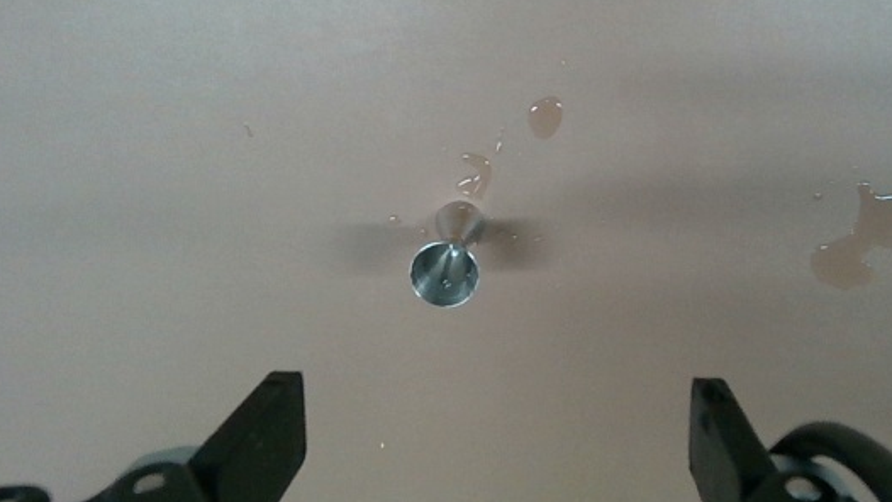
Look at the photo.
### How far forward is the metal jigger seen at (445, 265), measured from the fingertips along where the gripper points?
around 0.30 m

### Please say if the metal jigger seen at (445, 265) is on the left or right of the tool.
left

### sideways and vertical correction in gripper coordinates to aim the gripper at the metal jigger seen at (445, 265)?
left by 0.06 m; down by 0.04 m

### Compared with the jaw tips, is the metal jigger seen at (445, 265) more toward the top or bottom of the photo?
top

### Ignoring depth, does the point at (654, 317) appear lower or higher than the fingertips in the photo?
higher

